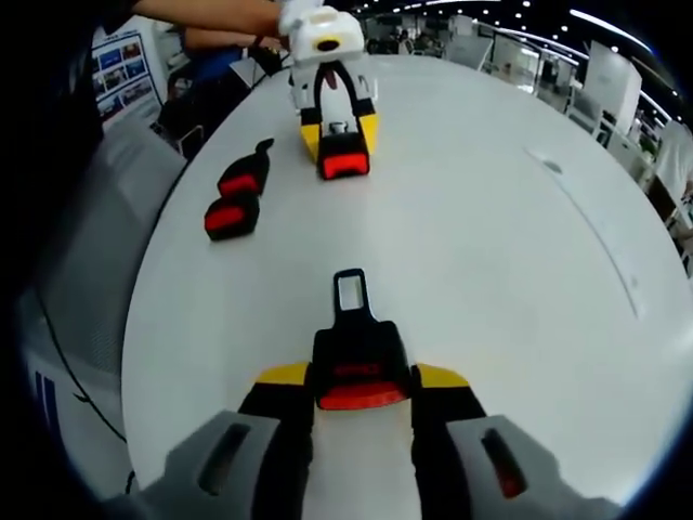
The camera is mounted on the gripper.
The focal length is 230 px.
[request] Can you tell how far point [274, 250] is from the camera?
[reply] 182 millimeters.
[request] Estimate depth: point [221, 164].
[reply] 294 millimeters.
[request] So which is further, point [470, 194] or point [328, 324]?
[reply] Point [470, 194].
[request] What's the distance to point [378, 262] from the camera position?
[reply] 165 millimeters.
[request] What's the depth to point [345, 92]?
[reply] 432 millimeters.
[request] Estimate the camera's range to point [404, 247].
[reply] 171 millimeters.
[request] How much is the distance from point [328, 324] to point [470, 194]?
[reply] 178 millimeters.
